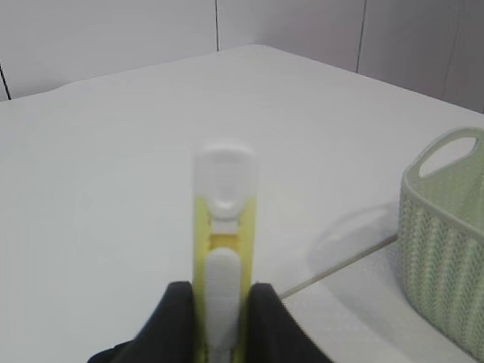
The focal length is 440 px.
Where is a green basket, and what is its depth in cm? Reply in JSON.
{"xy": [440, 265], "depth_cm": 25.3}
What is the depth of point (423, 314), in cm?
28.9
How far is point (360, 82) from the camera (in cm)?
68.2
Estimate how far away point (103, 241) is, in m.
0.381
